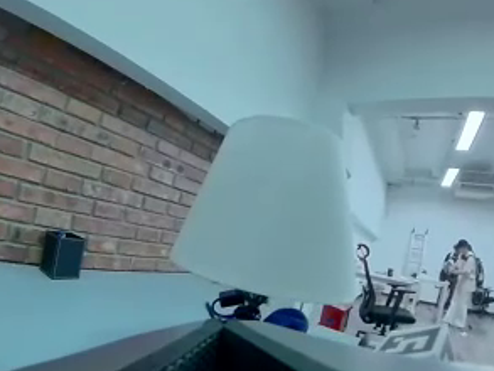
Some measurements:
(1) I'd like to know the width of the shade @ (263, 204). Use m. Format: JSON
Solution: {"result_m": 0.153}
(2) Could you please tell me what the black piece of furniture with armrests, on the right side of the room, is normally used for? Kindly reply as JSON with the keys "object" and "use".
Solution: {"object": "office chair", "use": "sitting on, usually at a desk"}
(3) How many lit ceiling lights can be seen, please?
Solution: Two lights
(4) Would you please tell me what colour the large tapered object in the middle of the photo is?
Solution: White
